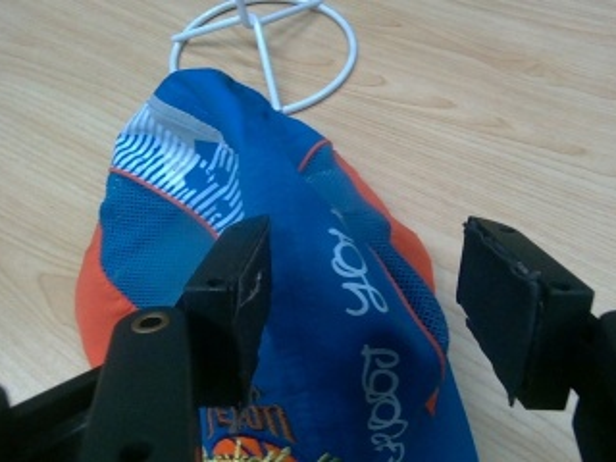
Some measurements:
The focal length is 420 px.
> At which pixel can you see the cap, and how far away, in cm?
303,239, 11.9cm
